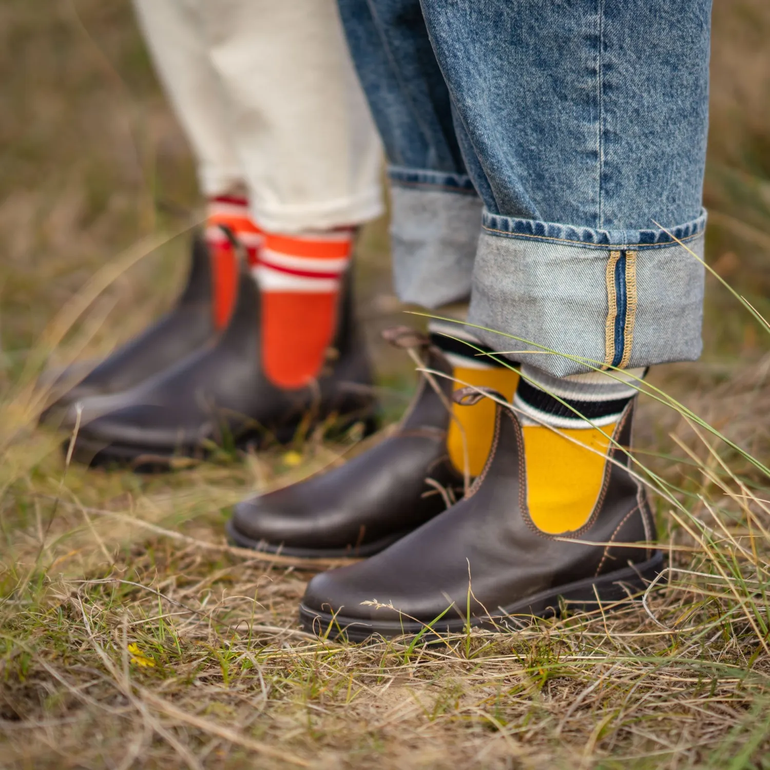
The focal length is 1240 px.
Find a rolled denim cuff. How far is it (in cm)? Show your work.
Pixel: (588, 294)
Edge pixels: (473, 289), (701, 299)
Span in the image = √((701 - 473)² + (299 - 289)²) = 228 px
Physical span ≈ 16.0 cm
Distance from the camera = focal length × physical span / span in the image = 1240 × 16.0 / 228 = 87.0 cm
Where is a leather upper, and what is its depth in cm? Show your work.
Pixel: (494, 543)
Edge pixels: (309, 608), (641, 491)
Span in the image = √((641 - 309)² + (608 - 491)²) = 352 px
Physical span ≈ 26.9 cm
Distance from the camera = focal length × physical span / span in the image = 1240 × 26.9 / 352 = 94.8 cm
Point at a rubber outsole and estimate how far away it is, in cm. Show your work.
Pixel: (506, 618)
Edge pixels: (306, 631), (660, 572)
Span in the image = √((660 - 306)² + (631 - 572)²) = 359 px
Physical span ≈ 27.2 cm
Distance from the camera = focal length × physical span / span in the image = 1240 × 27.2 / 359 = 93.9 cm
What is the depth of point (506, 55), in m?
0.83
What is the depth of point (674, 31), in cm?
82.3
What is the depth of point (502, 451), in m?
0.96
